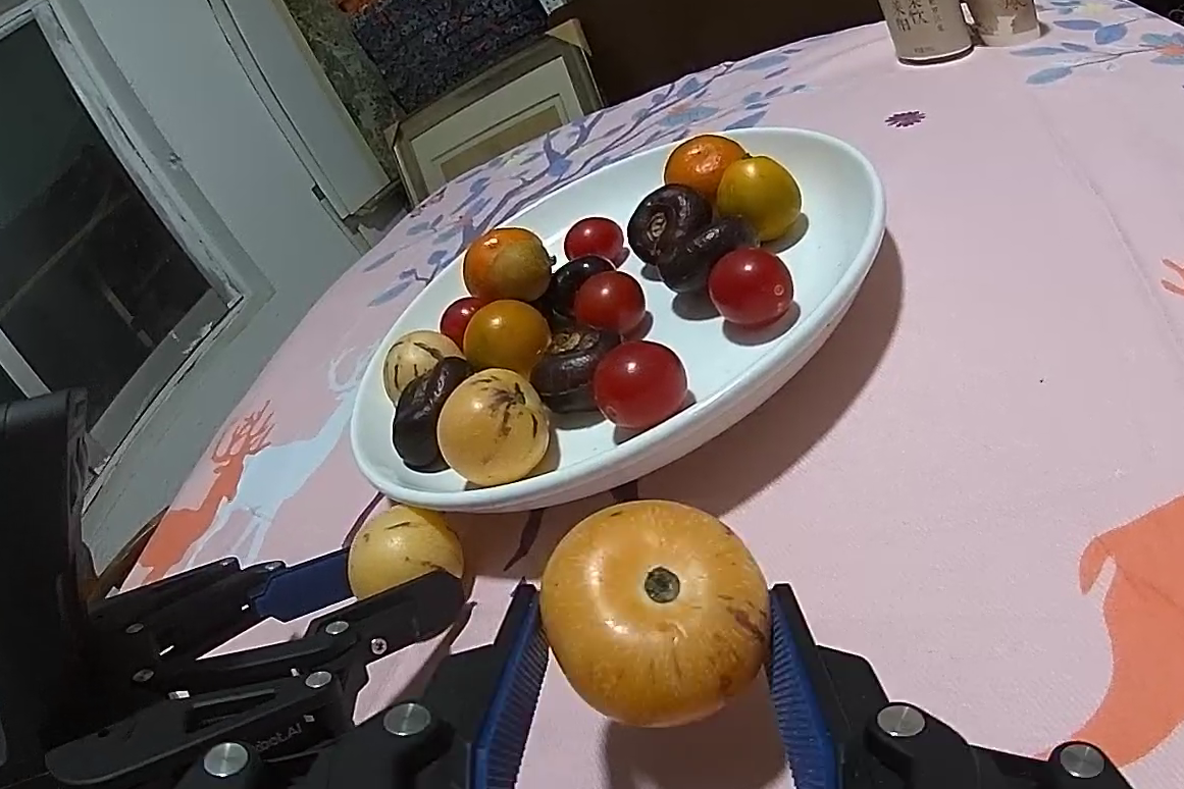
* **the orange-yellow fruit near <654, 611> width, estimated:** 4 cm
* **sensor-to-orange-yellow fruit near <654, 611> distance:** 11 cm
